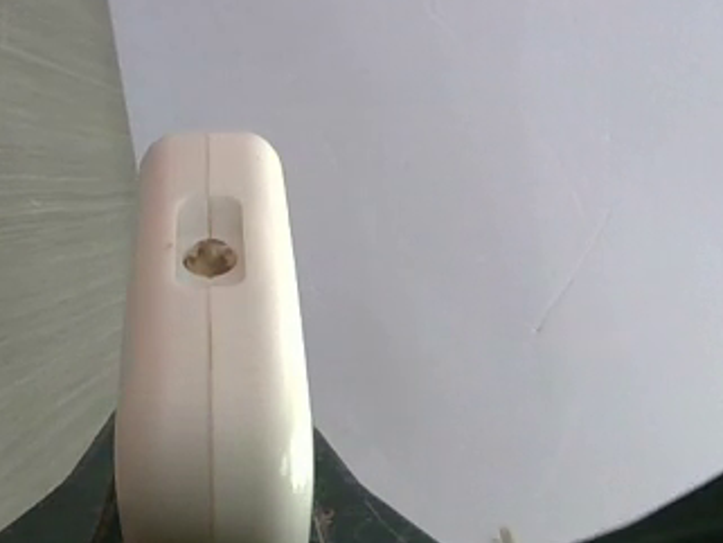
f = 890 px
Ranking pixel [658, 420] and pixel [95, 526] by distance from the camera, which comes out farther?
pixel [658, 420]

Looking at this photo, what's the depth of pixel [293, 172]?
74.7 centimetres

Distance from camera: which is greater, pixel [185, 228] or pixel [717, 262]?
pixel [717, 262]

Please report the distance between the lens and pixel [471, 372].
76.7 centimetres

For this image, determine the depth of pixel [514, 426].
77.1 centimetres

